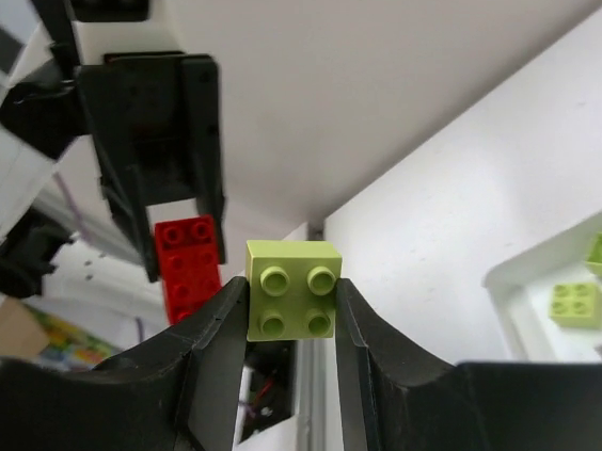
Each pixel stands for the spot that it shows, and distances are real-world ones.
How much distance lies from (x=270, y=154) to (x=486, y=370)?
727 millimetres

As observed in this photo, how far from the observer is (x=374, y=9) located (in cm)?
59.2

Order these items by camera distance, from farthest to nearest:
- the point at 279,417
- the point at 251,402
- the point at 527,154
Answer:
the point at 251,402, the point at 279,417, the point at 527,154

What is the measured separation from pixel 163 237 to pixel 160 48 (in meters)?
0.117

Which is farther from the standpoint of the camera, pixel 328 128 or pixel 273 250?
pixel 328 128

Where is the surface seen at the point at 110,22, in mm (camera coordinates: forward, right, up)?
(237, -107, 114)

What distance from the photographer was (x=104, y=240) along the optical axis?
80.1 cm

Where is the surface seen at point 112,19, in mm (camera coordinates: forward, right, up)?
(236, -105, 115)

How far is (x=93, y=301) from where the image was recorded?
51.6cm

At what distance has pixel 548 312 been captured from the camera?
36.3cm

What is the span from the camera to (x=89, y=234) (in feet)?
2.580

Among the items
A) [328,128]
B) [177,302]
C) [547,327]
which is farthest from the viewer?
[328,128]

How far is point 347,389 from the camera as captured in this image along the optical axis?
95mm

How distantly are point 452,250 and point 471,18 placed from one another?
0.343m

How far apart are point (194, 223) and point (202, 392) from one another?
0.169m

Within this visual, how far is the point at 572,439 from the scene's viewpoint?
30mm

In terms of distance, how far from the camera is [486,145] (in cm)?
56.6

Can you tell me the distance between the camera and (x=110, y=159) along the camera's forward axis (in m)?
0.237

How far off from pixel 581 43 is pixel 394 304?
0.423 meters

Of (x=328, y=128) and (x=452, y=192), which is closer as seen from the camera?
(x=452, y=192)

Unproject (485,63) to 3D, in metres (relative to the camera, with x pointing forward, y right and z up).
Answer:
(0.629, 0.279, 0.246)

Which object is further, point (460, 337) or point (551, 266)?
point (460, 337)

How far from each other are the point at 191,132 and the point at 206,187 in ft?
0.115
